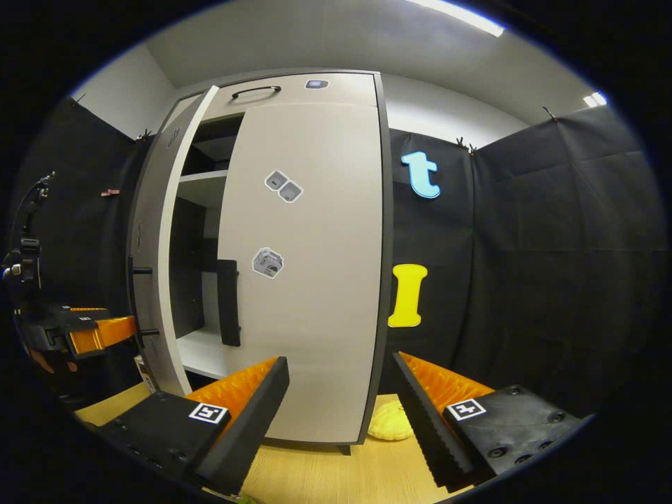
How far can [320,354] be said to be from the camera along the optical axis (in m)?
0.300

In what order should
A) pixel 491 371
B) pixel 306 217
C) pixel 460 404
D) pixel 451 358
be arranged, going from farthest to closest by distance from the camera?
pixel 451 358
pixel 491 371
pixel 306 217
pixel 460 404

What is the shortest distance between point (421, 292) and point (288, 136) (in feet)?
2.890

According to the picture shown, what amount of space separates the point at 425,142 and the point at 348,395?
124.2 cm

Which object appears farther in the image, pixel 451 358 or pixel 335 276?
pixel 451 358

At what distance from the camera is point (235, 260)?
0.858ft

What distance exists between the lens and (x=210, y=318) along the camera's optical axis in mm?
626

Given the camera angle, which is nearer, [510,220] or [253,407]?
[253,407]

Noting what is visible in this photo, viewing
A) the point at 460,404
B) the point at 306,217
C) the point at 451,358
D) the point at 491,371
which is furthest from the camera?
the point at 451,358

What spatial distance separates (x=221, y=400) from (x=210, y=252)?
0.662 m

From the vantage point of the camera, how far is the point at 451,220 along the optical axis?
96.2 centimetres

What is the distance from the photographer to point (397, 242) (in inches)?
36.88

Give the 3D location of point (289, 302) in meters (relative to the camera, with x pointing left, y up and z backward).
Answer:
(0.064, -0.078, -0.296)

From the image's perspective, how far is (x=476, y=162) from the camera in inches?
38.04

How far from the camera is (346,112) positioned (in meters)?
0.318

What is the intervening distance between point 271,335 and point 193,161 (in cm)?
56.8

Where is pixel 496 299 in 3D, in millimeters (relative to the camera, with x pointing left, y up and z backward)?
(-712, -232, -791)

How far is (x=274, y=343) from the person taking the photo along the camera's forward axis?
293mm

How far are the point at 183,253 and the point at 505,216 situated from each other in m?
1.223

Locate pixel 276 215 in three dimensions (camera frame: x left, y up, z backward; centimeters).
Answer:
(8.1, 5.6, -29.7)

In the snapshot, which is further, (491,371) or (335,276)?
(491,371)

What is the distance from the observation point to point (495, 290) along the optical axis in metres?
0.804

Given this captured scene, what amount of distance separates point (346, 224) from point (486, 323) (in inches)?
37.05
